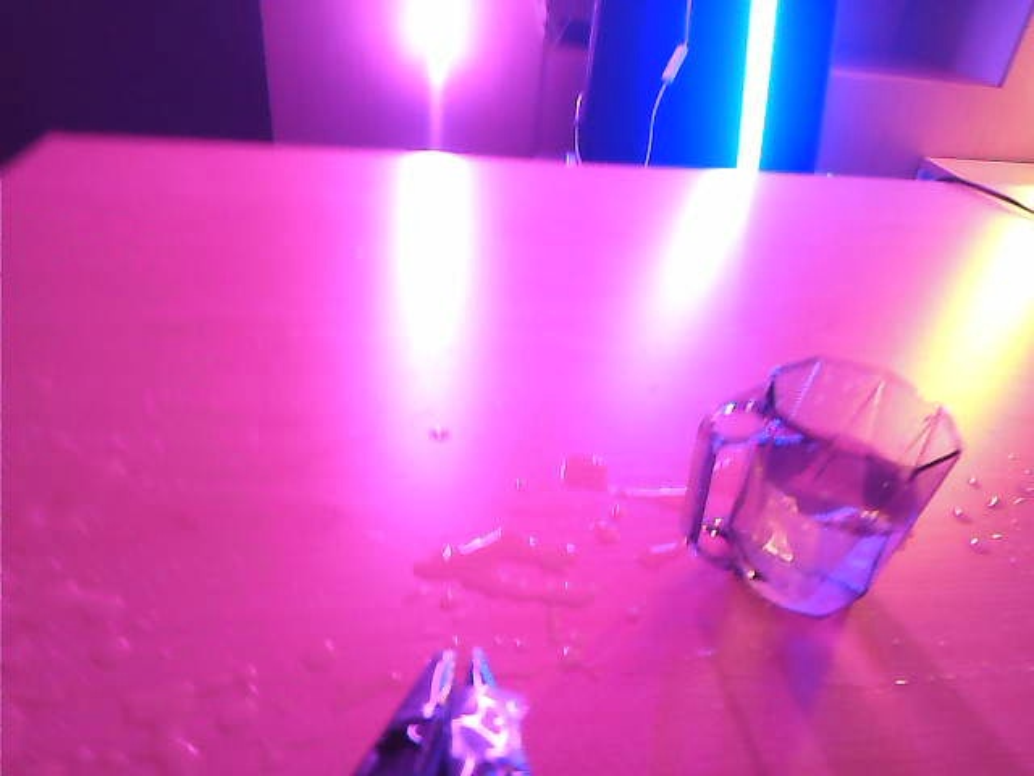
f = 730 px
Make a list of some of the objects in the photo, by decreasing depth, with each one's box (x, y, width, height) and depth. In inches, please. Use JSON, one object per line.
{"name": "white cable", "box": [643, 0, 50, 167], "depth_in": 50.3}
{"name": "water puddle", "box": [561, 454, 48, 37], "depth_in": 16.8}
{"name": "water puddle", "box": [637, 538, 50, 31], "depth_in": 14.8}
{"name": "water puddle", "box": [414, 527, 181, 81], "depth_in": 14.3}
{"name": "water puddle", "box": [301, 639, 37, 34], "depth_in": 12.2}
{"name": "clear glass mug", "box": [685, 357, 276, 259], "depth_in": 12.1}

